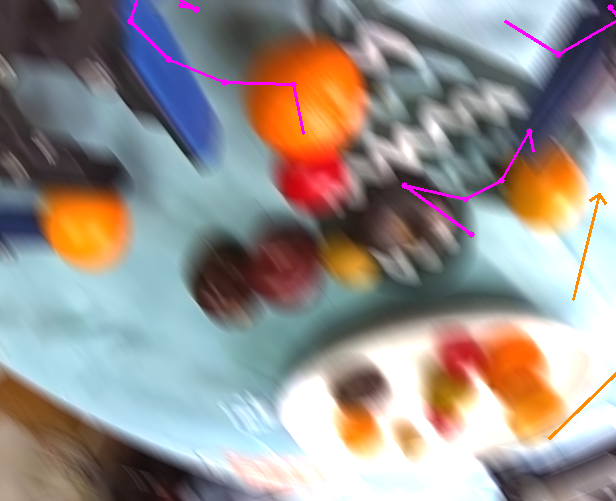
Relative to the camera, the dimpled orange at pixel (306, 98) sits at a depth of 5.1 in.
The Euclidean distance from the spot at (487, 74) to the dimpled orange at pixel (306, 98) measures 3.2 in.
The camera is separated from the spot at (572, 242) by 7.6 in.
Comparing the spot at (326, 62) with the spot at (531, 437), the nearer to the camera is the spot at (326, 62).
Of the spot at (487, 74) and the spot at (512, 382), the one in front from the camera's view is the spot at (487, 74).
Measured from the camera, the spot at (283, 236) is 7.6 in away.
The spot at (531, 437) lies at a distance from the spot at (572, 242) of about 4.9 in.
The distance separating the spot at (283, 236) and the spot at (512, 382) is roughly 6.8 in.
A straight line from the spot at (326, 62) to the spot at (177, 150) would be 3.6 in long.
